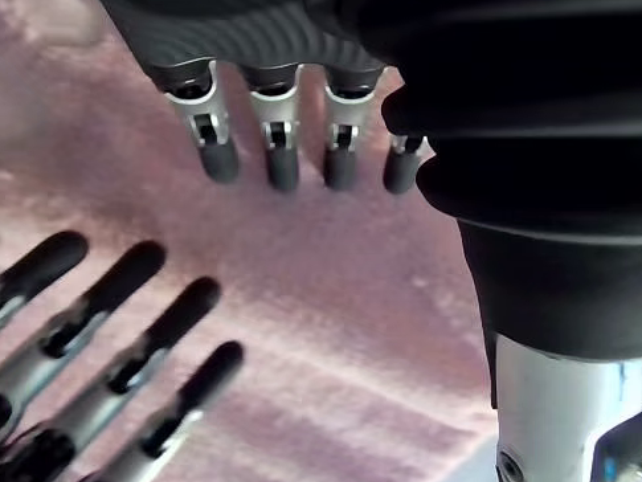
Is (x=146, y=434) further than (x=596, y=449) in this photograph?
Yes

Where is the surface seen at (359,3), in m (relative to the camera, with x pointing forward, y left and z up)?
(0.063, -0.006, 0.036)

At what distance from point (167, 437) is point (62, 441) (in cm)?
2.9

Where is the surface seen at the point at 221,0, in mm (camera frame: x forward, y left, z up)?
(75, 18, 43)

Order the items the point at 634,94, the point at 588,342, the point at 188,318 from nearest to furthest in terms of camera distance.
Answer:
1. the point at 634,94
2. the point at 588,342
3. the point at 188,318

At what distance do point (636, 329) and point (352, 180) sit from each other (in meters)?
0.13

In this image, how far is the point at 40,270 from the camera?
13.6 cm

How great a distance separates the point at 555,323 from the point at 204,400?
0.11 metres

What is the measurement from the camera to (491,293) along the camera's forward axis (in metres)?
0.08

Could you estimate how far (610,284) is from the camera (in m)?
0.06

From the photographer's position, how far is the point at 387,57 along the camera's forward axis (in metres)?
0.07

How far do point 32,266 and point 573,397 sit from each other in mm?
160

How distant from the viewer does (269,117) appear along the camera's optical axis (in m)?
0.14

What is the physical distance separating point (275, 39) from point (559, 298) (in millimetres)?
72

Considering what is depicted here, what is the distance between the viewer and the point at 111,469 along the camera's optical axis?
111 mm

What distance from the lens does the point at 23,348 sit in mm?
131

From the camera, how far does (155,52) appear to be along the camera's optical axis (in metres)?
0.09

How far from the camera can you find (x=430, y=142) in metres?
0.07

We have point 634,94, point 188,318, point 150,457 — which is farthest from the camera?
point 188,318

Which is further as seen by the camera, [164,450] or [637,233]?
[164,450]

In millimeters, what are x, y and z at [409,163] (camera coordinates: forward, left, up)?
(161, -35, 30)

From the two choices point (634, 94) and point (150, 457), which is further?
point (150, 457)

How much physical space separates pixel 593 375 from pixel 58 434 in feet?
0.44
